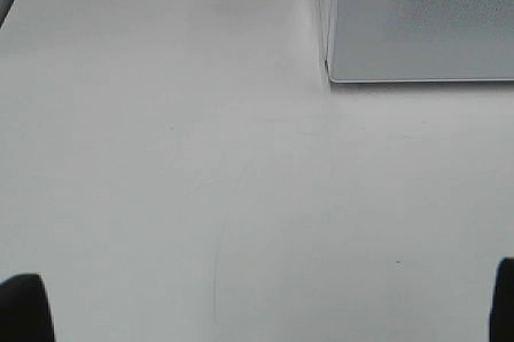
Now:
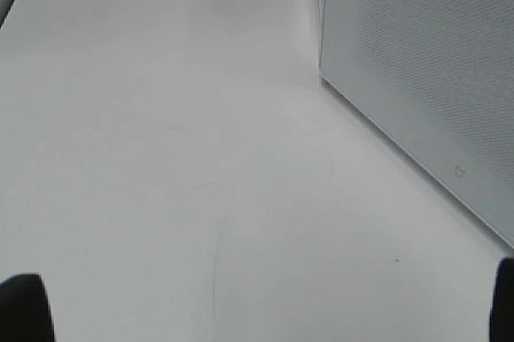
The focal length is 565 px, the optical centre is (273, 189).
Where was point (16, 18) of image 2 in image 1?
[16, 18]
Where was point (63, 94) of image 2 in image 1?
[63, 94]
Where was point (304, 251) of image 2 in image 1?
[305, 252]
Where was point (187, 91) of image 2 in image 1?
[187, 91]
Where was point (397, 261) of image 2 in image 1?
[398, 261]
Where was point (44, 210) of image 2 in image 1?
[43, 210]
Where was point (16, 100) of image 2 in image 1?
[16, 100]
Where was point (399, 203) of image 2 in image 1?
[400, 204]
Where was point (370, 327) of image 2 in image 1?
[371, 328]
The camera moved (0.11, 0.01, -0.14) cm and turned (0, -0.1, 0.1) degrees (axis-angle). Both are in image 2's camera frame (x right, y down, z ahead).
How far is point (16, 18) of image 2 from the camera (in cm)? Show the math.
Match in image 1: (16, 18)
Lens distortion: small
Corrected for the turn = (16, 18) rotated by (0, 0.1, -0.1) degrees = (17, 19)
Parallax in x = 17 - 16 = 1 px, too small to triangulate
Depth by eye ~ 62.7 cm
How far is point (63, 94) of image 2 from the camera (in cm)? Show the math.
Match in image 1: (63, 94)
Lens distortion: small
Corrected for the turn = (63, 94) rotated by (0, 0.1, -0.1) degrees = (64, 94)
Parallax in x = 64 - 63 = 1 px, too small to triangulate
Depth by eye ~ 54.8 cm
